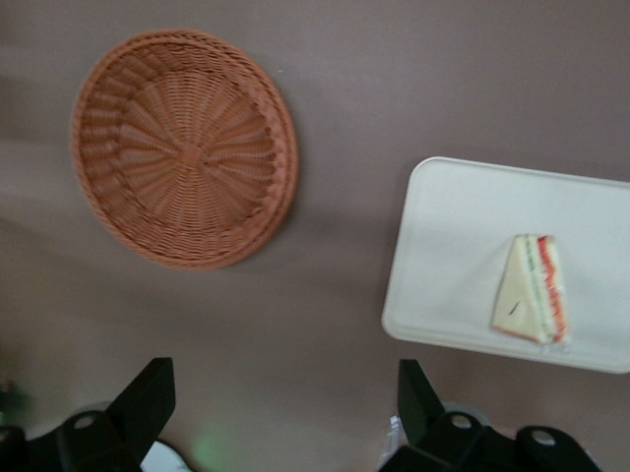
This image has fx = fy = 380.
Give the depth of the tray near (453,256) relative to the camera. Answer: 53.2 cm
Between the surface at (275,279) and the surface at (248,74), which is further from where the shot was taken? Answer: The surface at (275,279)
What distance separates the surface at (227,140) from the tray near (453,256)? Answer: 34.5 cm
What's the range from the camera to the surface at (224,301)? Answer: 58.2 cm
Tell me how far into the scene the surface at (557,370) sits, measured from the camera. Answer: 56.5 cm
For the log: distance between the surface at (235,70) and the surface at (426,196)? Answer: 28.9 cm
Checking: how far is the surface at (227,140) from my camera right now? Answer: 50.1 cm
